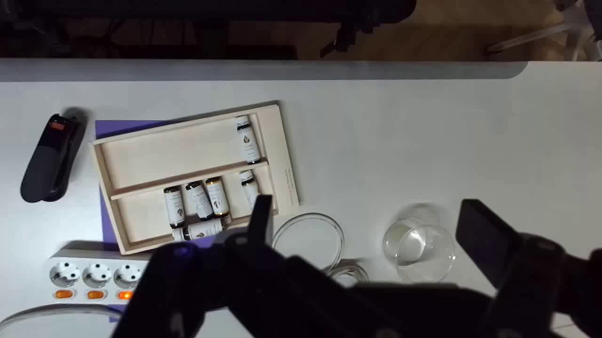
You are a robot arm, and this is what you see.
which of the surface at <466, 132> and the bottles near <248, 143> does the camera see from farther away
Looks like the surface at <466, 132>.
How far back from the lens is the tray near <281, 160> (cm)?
About 56.9 cm.
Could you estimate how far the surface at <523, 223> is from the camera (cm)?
Around 73.1 cm.
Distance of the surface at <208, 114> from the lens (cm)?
I'd say 55.6 cm.
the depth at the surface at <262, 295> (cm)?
Its depth is about 9.7 cm.
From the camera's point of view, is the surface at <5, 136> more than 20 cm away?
yes
